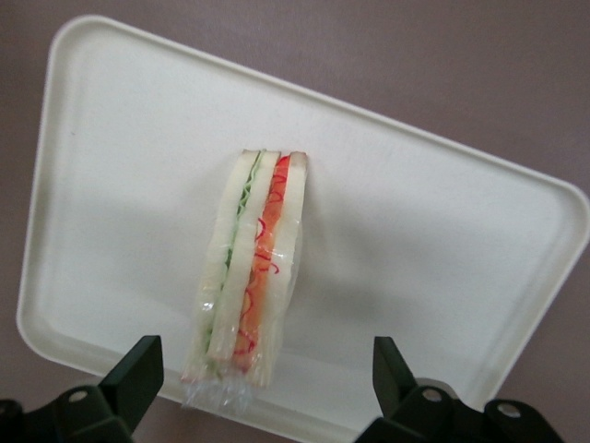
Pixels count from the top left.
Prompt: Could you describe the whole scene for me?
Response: A sandwich in clear wrapping lies on a pale rectangular tray with rounded corners. The tray sits at an angle on a plain brownish surface. Two black gripper fingers reach in from the bottom of the view.

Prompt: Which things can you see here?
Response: I can see a wrapped sandwich, an off-white tray, a brownish surface and two black gripper fingers.

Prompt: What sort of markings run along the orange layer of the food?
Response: Thin, curly red squiggles

Prompt: Tell me the along-axis distance from the gripper's tips to the tray at column 414, row 241. (Unit: centimetres)
Response: About 10.1 centimeters.

